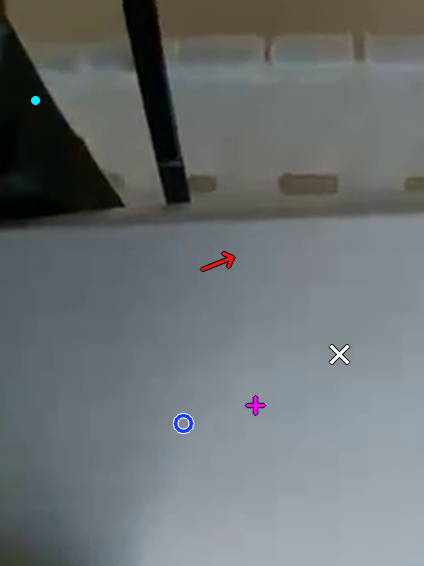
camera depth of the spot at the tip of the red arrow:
7cm
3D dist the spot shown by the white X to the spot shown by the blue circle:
2cm
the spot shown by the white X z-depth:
7cm
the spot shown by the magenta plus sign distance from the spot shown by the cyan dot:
4cm
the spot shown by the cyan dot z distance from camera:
7cm
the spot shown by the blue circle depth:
7cm
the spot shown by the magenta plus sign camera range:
7cm
